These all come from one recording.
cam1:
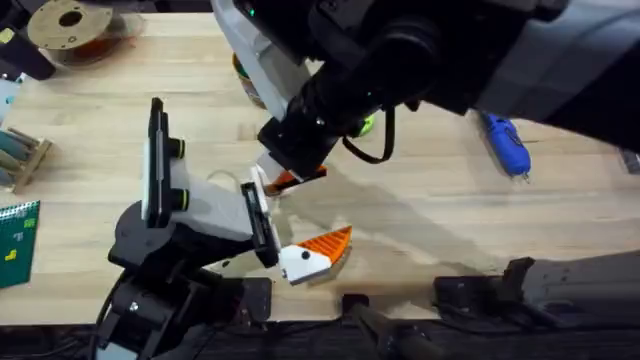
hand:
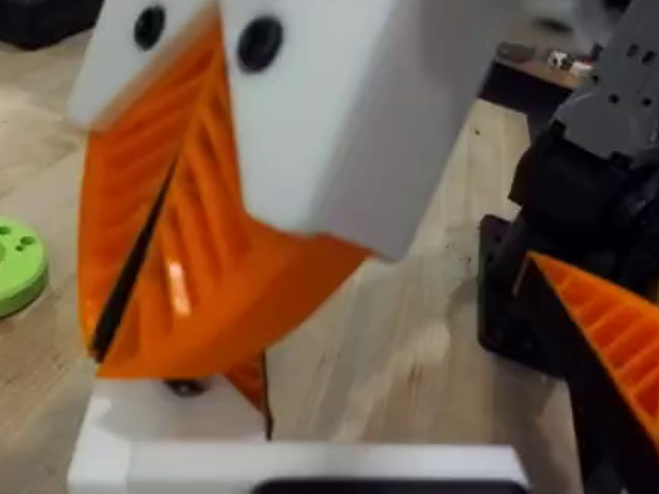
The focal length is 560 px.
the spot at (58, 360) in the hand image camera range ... 31 centimetres
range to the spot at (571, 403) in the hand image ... 42 centimetres
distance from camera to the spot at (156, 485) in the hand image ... 9 centimetres
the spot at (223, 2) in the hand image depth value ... 12 centimetres
